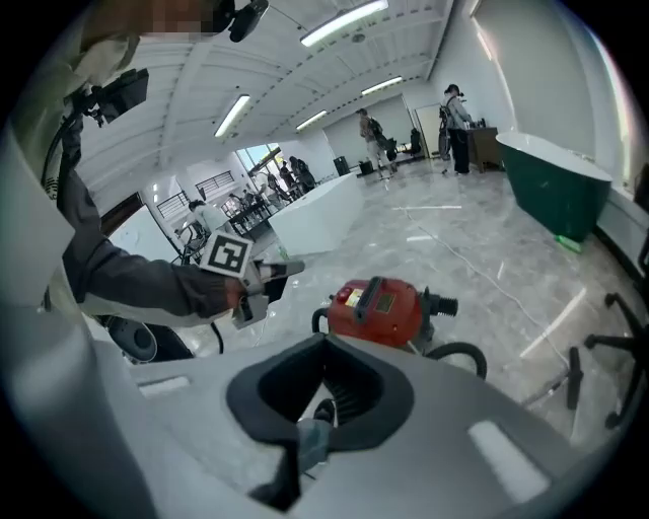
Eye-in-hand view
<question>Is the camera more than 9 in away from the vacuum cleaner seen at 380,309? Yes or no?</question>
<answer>yes</answer>
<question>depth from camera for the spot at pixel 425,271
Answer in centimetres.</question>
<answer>Its depth is about 90.4 cm.</answer>
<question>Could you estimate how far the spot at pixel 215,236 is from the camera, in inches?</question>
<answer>Roughly 8.3 in from the viewpoint.</answer>
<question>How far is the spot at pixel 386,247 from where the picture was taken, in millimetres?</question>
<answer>I'd say 1283 mm.</answer>
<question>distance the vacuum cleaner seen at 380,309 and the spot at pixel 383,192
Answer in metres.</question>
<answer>Looks like 2.825 m.</answer>
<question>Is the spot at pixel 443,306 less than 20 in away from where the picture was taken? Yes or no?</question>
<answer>yes</answer>
